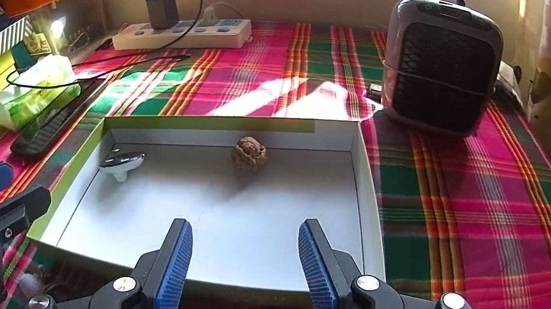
Operator: Planning a pinch grasp on the walnut at <248, 155>: how wide is it? Report lengths in centimetres.
Robot: 2.6 centimeters
Operator: What distance is the plaid cloth from the camera at? Report lengths in centimetres.
Robot: 18.7 centimeters
Operator: How far is the small dark heater from me, looking through this camera? Report lengths in centimetres.
Robot: 21.1 centimeters
